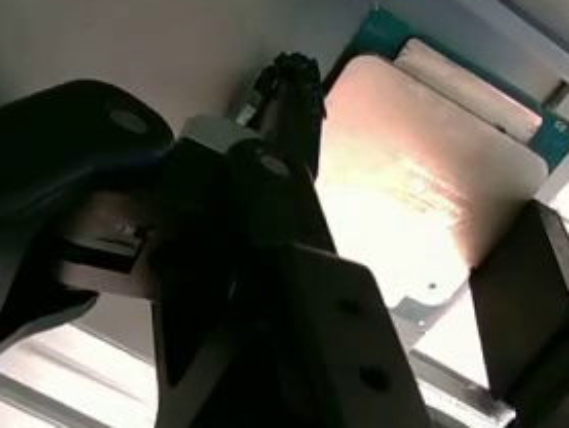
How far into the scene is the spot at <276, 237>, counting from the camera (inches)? Maybe 3.9 in.
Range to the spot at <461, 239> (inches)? It's 6.1 in away.
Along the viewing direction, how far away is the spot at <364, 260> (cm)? Maybe 15.8 cm.
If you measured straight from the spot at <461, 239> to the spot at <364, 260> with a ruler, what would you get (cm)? My estimate is 1.9 cm.
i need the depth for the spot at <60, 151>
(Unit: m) Depth: 0.101 m.
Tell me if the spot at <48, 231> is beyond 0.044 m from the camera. Yes
